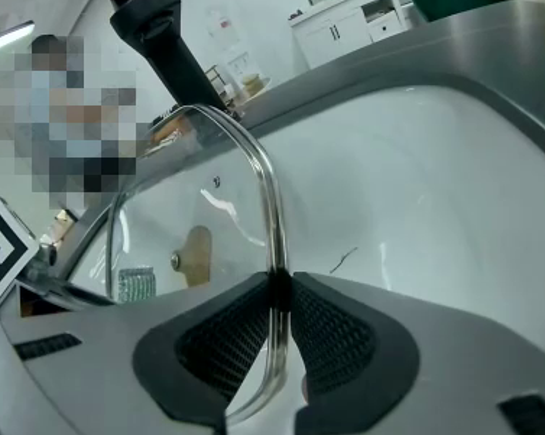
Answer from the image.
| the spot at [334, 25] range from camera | 1.3 metres |
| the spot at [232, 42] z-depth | 1.7 metres |
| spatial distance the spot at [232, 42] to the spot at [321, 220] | 2.4 metres |
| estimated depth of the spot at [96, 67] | 2.2 metres |
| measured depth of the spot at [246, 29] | 1.7 metres |
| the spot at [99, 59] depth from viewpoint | 2.1 metres |
